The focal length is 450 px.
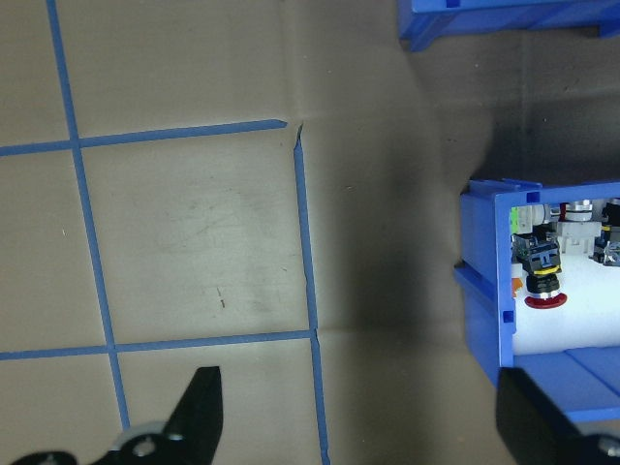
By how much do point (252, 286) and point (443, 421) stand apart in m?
0.28

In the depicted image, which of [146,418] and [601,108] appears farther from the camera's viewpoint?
[146,418]

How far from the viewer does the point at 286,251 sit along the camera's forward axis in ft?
1.64

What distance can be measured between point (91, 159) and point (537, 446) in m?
0.50

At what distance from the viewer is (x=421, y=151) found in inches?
18.68

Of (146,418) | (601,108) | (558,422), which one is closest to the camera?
(558,422)

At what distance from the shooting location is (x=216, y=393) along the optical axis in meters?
0.14

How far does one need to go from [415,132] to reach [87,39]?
355 mm

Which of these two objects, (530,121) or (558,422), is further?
(530,121)

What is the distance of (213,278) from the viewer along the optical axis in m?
0.51

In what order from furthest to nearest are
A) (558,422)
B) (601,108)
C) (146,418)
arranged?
(146,418) > (601,108) > (558,422)

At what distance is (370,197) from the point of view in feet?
1.59

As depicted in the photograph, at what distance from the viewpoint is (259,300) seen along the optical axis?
1.674ft

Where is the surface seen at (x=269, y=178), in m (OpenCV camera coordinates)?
(-0.048, -0.059, 0.485)

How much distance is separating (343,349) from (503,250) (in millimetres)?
226

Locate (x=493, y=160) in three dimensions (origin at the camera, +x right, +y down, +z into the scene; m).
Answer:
(0.190, -0.077, 0.473)

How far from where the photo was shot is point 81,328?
52.4cm

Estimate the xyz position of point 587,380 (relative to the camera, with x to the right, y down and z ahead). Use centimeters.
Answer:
(27.1, 14.6, 44.2)

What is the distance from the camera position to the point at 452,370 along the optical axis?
517mm

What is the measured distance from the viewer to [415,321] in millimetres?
508

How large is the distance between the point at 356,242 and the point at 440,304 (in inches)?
4.67

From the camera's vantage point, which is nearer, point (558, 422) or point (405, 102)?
point (558, 422)

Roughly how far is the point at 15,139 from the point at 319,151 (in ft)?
1.09
